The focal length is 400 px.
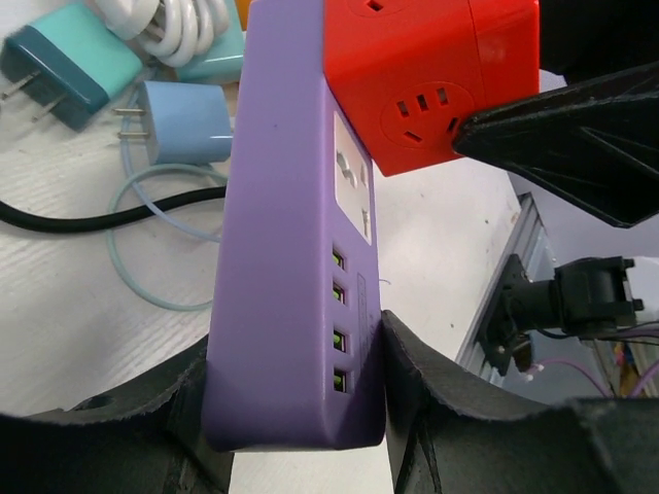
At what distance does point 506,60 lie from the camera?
114 mm

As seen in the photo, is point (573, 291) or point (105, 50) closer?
point (105, 50)

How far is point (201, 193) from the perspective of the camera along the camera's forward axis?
0.231 meters

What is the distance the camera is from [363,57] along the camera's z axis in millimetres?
119

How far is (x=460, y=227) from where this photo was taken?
50.9cm

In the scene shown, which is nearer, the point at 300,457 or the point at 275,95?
the point at 275,95

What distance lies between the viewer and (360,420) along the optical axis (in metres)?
0.102

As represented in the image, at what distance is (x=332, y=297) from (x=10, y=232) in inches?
6.22

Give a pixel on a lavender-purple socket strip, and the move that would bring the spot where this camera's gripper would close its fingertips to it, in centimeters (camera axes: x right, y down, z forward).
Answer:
(288,257), offset (-0.4, -2.3, -4.6)

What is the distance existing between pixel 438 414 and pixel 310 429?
0.032 meters

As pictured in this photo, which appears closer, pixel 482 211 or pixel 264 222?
pixel 264 222

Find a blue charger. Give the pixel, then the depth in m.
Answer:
(186, 122), 0.211 m

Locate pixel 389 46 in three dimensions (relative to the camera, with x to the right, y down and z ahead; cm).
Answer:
(1.6, -5.9, 11.6)

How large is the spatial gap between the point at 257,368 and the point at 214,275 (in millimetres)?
157

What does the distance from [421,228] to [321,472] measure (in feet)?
0.857

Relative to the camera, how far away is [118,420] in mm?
56

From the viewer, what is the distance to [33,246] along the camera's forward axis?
0.176 meters

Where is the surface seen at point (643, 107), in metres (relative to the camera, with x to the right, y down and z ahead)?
(0.091, -0.043, 0.118)

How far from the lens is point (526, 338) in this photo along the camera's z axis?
570 millimetres

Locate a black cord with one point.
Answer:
(94,219)
